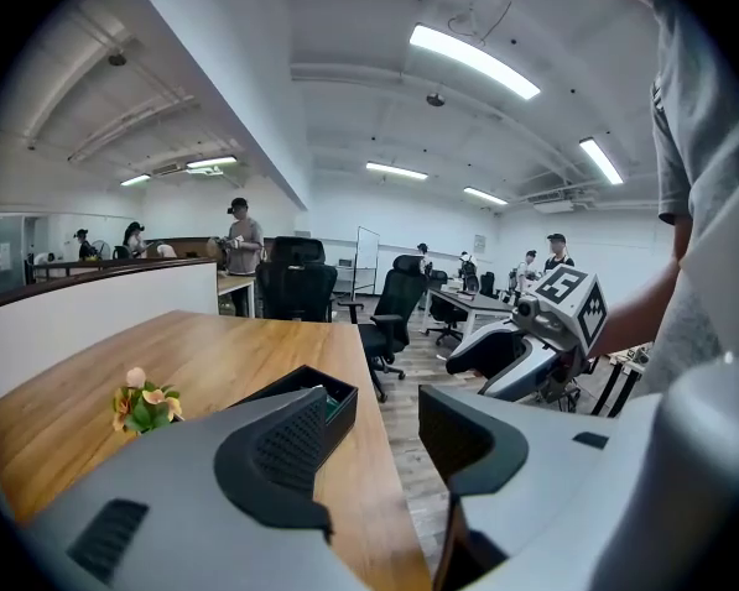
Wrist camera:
- What's the distance to the box near 343,417 from the camera position? (Unit: metres)
- 0.28 m.
- For my depth test, please say which of the surface at 316,130 and the surface at 414,393 is the farther object.
- The surface at 316,130.
- how far between the surface at 414,393 and the box near 343,417
(Unit: metres)
- 1.44 m.
- I'm trying to figure out if the surface at 407,306 or the surface at 477,229 is closer to the camera. Which?
- The surface at 407,306.
- the depth at the surface at 457,127? (Unit: metres)
- 2.40 m.
